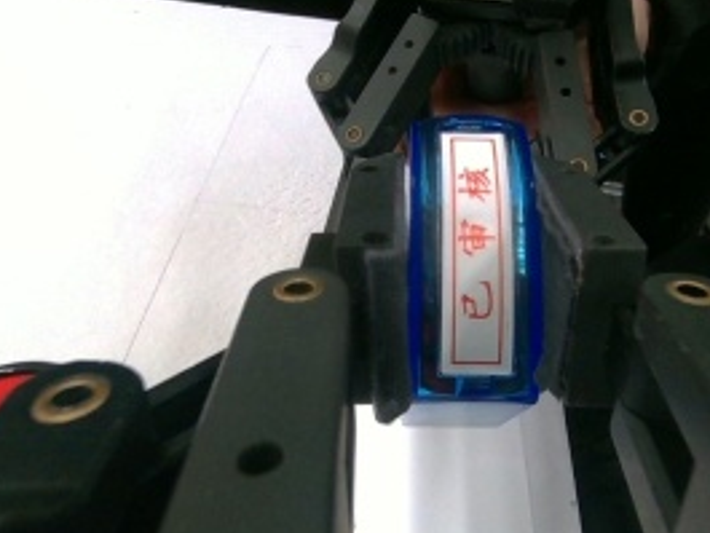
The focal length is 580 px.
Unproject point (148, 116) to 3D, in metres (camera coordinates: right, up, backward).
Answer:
(-0.133, 0.098, -0.395)

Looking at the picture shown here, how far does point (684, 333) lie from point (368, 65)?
14.5 centimetres

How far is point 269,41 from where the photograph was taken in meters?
0.472

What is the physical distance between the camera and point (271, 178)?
361 millimetres

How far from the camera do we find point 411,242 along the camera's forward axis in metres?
0.103

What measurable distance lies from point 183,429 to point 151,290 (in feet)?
0.766

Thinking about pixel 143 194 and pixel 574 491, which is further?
pixel 143 194

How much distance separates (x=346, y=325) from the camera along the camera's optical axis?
7.4cm

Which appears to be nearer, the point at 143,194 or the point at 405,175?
the point at 405,175

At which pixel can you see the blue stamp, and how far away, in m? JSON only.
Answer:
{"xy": [475, 266], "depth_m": 0.100}

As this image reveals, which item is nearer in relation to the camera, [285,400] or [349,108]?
[285,400]

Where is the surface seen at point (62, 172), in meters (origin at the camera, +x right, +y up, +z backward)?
(-0.166, 0.054, -0.354)

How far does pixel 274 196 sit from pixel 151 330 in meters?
0.109

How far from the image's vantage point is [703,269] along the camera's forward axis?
0.343 metres

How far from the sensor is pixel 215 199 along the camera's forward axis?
34.4 cm

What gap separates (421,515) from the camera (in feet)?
0.746

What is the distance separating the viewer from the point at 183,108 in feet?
1.323

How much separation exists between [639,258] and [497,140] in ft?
0.130
